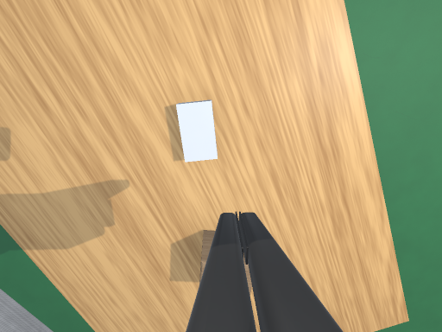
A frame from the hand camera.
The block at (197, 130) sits 7.8 inches from the camera.
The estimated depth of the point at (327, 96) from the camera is 8.2 inches.
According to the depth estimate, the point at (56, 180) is 9.0 inches from the camera.
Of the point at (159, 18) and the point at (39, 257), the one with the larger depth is the point at (39, 257).
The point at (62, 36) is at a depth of 7.4 inches.
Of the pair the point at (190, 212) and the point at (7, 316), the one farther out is the point at (7, 316).
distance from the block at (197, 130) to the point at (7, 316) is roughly 23.5 inches
